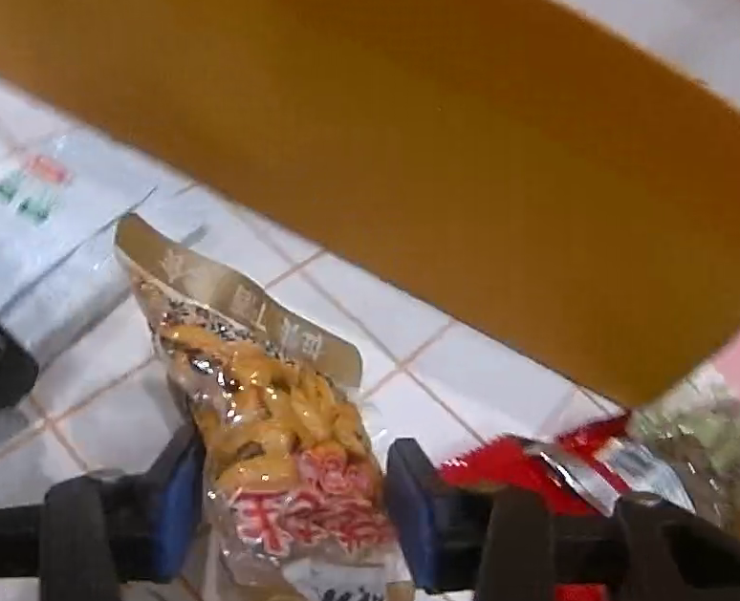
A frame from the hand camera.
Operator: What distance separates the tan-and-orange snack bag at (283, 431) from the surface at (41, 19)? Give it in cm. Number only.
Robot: 17.7
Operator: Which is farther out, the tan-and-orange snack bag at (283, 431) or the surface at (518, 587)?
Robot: tan-and-orange snack bag at (283, 431)
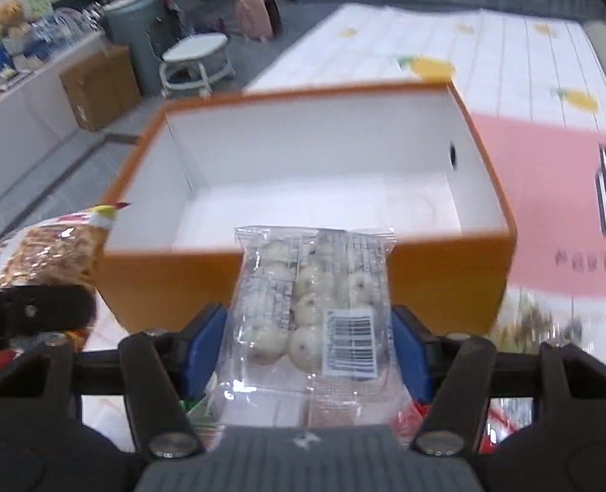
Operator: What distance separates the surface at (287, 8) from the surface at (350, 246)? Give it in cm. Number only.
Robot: 270.4
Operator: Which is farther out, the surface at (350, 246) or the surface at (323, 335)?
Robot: surface at (350, 246)
